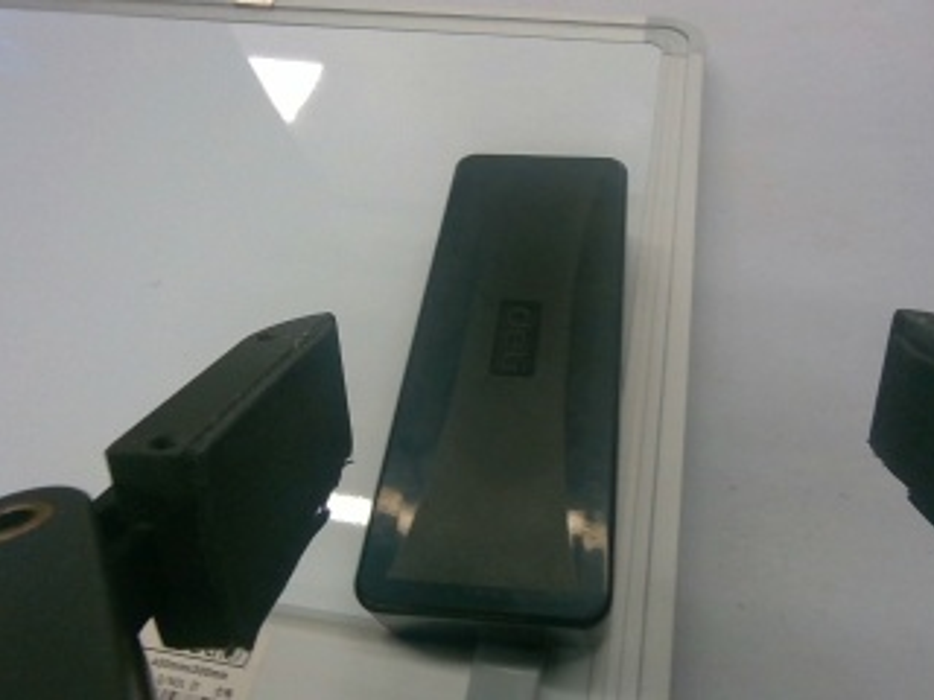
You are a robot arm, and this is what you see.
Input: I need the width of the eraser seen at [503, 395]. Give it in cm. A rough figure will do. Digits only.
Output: 5
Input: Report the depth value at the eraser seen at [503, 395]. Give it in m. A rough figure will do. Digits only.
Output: 0.15
